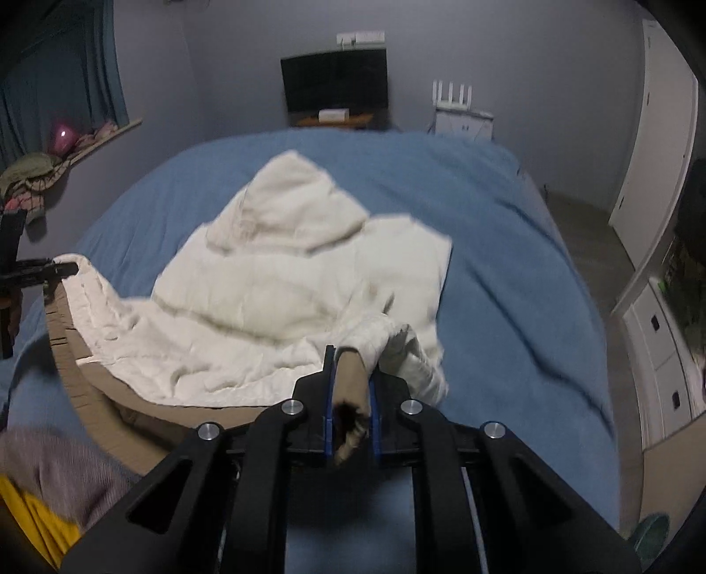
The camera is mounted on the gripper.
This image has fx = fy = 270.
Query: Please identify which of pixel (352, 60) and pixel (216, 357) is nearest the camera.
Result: Pixel (216, 357)
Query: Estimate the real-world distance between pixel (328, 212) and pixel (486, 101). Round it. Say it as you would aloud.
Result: One hundred sixty-one centimetres
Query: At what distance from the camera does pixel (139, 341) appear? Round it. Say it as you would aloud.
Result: Thirty-four centimetres
